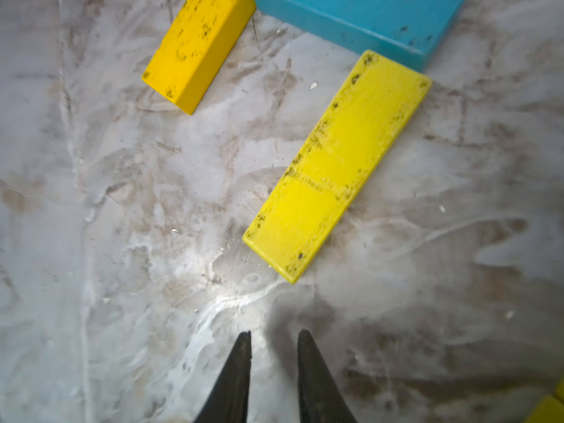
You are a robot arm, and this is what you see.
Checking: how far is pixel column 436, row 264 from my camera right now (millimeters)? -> Its depth is about 94 millimeters.
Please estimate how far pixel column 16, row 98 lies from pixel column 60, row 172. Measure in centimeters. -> About 8.6 centimeters apart.
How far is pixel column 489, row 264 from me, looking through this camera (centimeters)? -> Close to 9.0 centimeters.
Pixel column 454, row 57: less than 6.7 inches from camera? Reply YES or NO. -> YES
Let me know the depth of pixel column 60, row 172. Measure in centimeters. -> Roughly 15.7 centimeters.
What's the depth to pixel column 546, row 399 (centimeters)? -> Somewhere near 8.1 centimeters.
